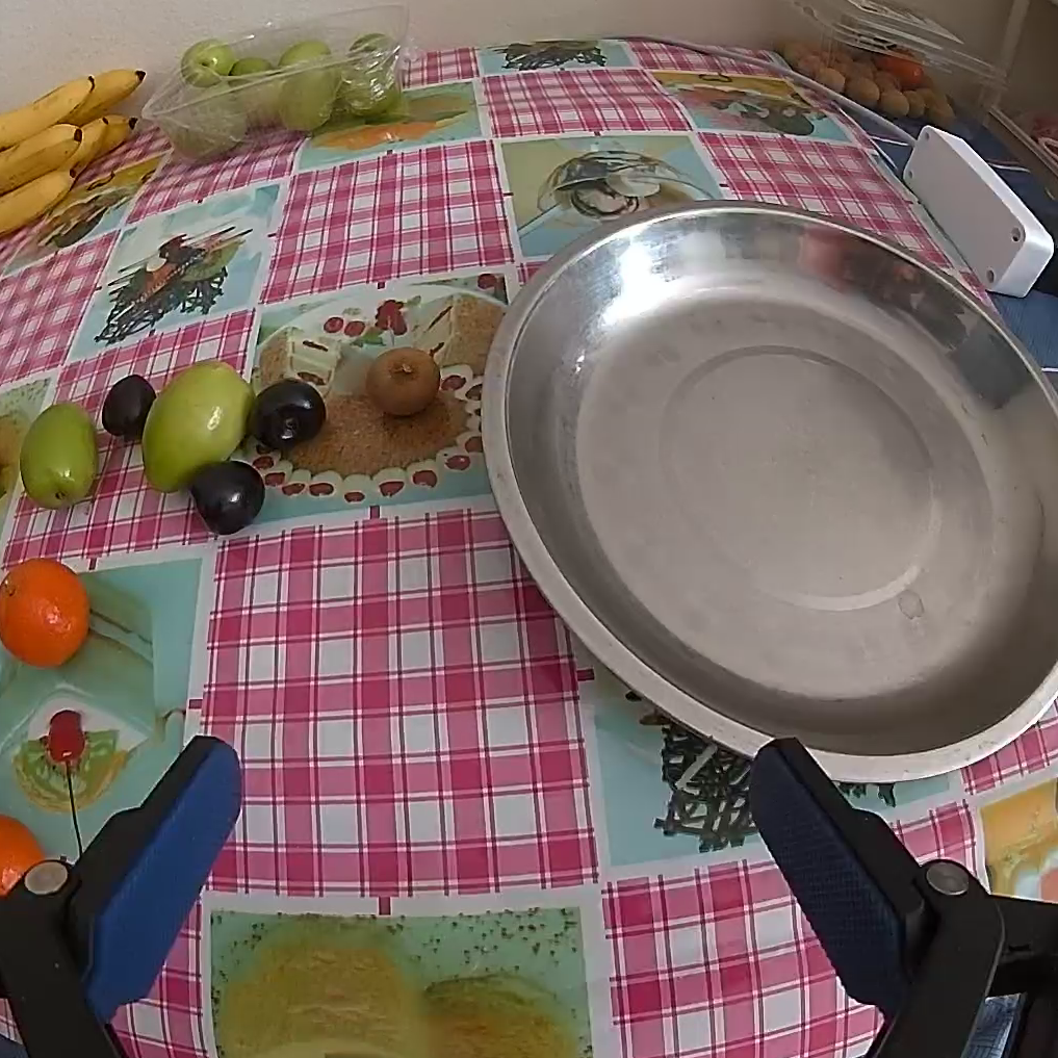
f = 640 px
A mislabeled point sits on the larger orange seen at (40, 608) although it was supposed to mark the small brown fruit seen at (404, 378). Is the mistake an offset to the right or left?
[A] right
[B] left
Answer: [B]
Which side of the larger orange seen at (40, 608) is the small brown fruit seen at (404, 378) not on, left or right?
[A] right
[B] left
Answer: [B]
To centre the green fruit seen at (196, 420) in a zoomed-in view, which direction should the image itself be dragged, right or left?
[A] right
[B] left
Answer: [A]
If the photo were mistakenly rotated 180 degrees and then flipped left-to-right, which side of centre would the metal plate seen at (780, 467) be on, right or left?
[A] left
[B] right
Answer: [B]
